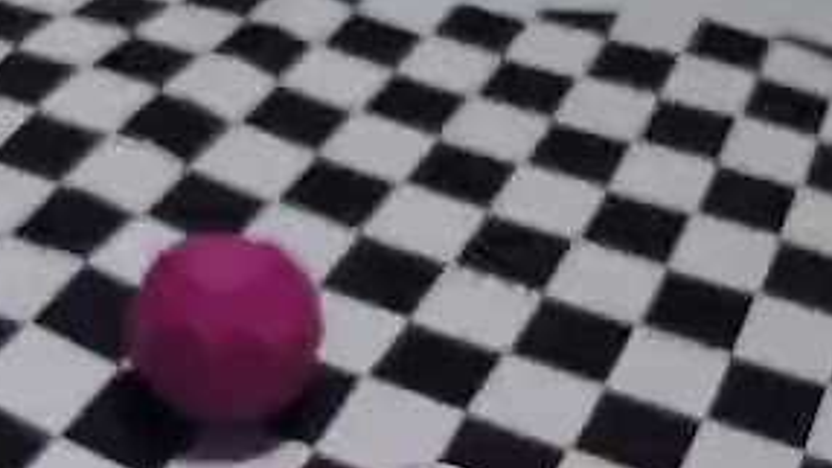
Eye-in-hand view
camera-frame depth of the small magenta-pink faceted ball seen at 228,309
262 millimeters
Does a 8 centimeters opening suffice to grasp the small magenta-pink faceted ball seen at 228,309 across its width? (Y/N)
Y
